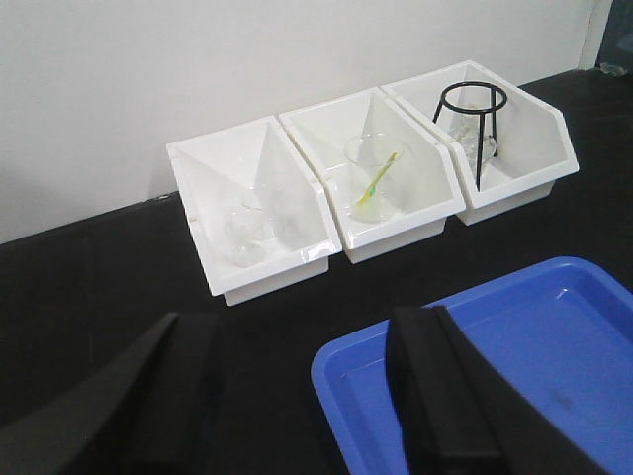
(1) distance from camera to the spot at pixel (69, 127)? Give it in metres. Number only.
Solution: 0.649
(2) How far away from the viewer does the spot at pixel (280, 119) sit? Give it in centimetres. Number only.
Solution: 67.2
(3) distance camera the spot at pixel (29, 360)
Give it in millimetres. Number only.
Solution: 556
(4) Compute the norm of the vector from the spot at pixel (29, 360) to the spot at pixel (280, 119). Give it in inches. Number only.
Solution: 16.6
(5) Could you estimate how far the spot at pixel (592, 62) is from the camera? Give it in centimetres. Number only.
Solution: 89.5
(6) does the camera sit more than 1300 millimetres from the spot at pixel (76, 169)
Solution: nope
